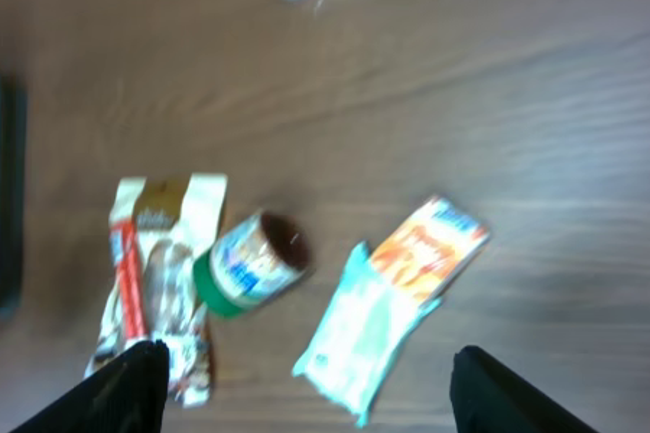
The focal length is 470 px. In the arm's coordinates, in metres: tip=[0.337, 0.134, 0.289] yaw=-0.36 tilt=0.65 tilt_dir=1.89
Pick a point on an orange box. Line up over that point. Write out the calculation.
Orange box: pixel (423, 254)
Going straight down, the gripper lands at: (480, 263)
Offset right in the image: about -0.036 m
Offset up in the image: about 0.008 m
Image right, in the arm's axes = (cos(yaw), sin(yaw)) = (cos(-0.36), sin(-0.36)) = (0.936, -0.352)
Image up, in the arm's axes = (-sin(yaw), cos(yaw)) = (0.352, 0.936)
Move = offset right * image right + offset up * image up = -0.036 * (0.936, -0.352) + 0.008 * (0.352, 0.936) = (-0.031, 0.020) m
Goal = tip + move = (0.337, 0.134) + (-0.031, 0.020) = (0.306, 0.154) m
Length of the move = sqrt((-0.031)^2 + 0.020^2) = 0.037 m
Lined up already (within 0.02 m)? 0.037 >= 0.02, so no
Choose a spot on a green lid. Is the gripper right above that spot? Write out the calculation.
Green lid: pixel (211, 296)
Going straight down, the gripper lands at: (480, 263)
Offset right in the image: about -0.211 m
Offset up in the image: about -0.033 m
Image right, in the arm's axes = (cos(yaw), sin(yaw)) = (cos(-0.36), sin(-0.36)) = (0.936, -0.352)
Image up, in the arm's axes = (-sin(yaw), cos(yaw)) = (0.352, 0.936)
Move = offset right * image right + offset up * image up = -0.211 * (0.936, -0.352) + (-0.033) * (0.352, 0.936) = (-0.209, 0.043) m
Goal = tip + move = (0.337, 0.134) + (-0.209, 0.043) = (0.128, 0.177) m
Length of the move = sqrt((-0.209)^2 + 0.043^2) = 0.213 m
Lined up (within 0.02 m)? 0.213 >= 0.02, so no
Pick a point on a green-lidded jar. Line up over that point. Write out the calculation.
Green-lidded jar: pixel (253, 263)
Going straight down, the gripper lands at: (480, 263)
Offset right in the image: about -0.168 m
Offset up in the image: about -0.002 m
Image right, in the arm's axes = (cos(yaw), sin(yaw)) = (cos(-0.36), sin(-0.36)) = (0.936, -0.352)
Image up, in the arm's axes = (-sin(yaw), cos(yaw)) = (0.352, 0.936)
Move = offset right * image right + offset up * image up = -0.168 * (0.936, -0.352) + (-0.002) * (0.352, 0.936) = (-0.158, 0.057) m
Goal = tip + move = (0.337, 0.134) + (-0.158, 0.057) = (0.179, 0.191) m
Length of the move = sqrt((-0.158)^2 + 0.057^2) = 0.168 m
Lined up already (within 0.02 m)? 0.168 >= 0.02, so no
